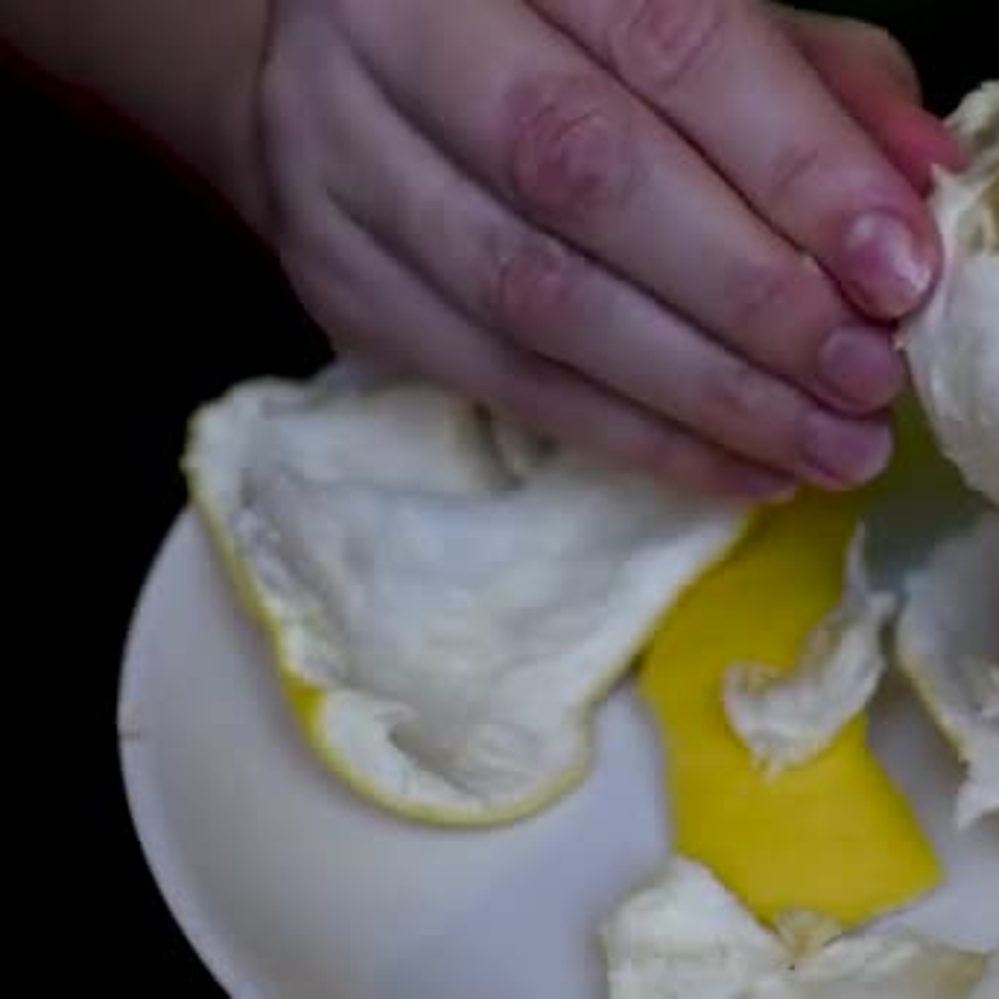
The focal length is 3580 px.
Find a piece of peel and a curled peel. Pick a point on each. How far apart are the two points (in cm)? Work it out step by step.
Piece of peel: pixel (439, 585), depth ≈ 61.0 cm
Curled peel: pixel (813, 676), depth ≈ 58.6 cm
Offset across the image ≈ 6.6 cm
Depth offset = 61.0 − 58.6 = 2.4 cm
Straight-line distance = √(offset across the image² + depth offset²) = √(6.6² + 2.4²) = 7.0 cm
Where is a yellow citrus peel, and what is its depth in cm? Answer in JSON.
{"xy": [807, 801], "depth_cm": 57.7}
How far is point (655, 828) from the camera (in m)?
0.579
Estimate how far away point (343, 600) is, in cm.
60.3
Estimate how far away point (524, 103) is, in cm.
54.6
